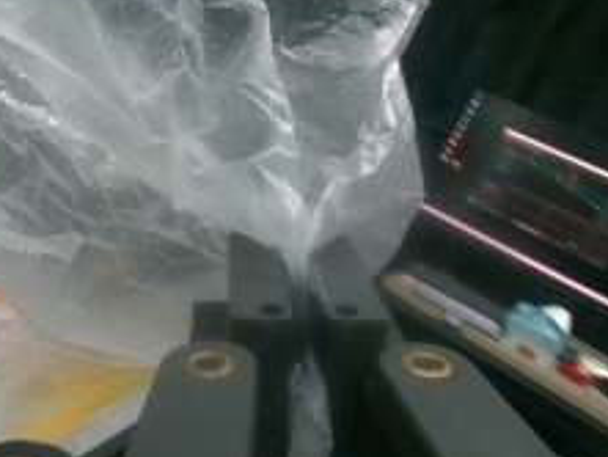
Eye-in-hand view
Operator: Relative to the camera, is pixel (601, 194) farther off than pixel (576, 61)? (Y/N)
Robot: N
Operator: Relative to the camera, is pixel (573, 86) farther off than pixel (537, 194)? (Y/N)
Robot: Y
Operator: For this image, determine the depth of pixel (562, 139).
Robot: 1.59 m
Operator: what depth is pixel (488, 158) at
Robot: 1.65 m
